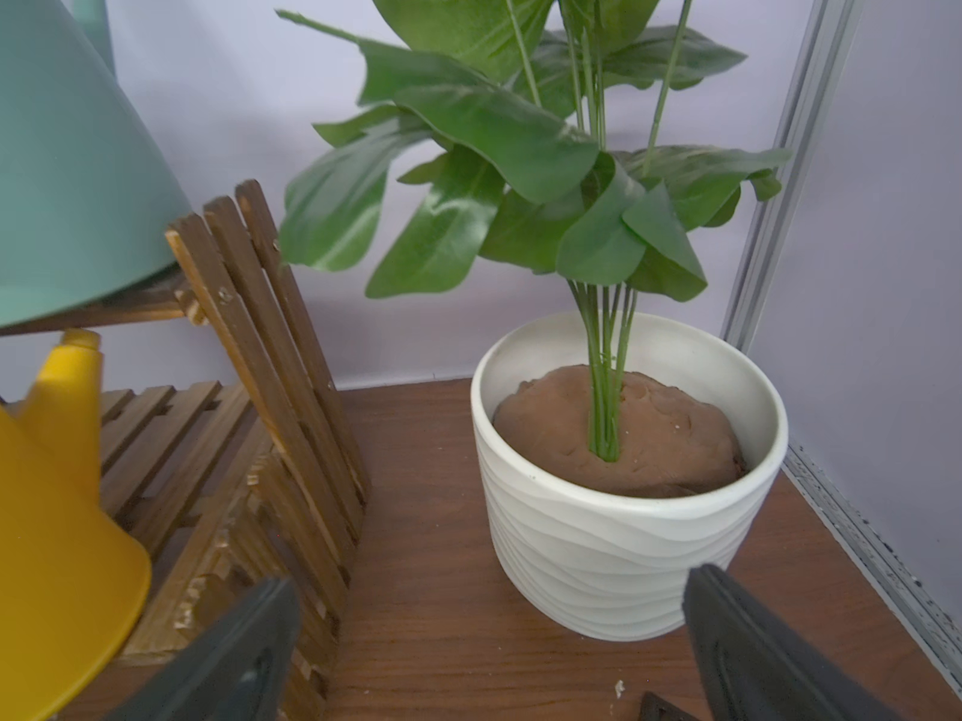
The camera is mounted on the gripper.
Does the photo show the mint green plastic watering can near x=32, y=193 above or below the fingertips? above
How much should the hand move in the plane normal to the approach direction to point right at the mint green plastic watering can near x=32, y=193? left by 7.3in, then up by 2.8in
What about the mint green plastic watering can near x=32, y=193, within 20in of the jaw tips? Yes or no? yes
